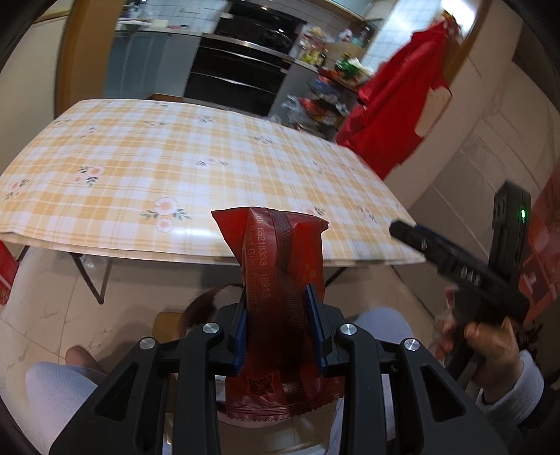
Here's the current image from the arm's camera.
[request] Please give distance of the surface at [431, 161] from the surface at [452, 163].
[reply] 0.143 meters
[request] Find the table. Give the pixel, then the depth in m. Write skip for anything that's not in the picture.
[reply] [182, 168], 0.357 meters
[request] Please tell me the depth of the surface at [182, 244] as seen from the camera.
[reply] 0.261 meters
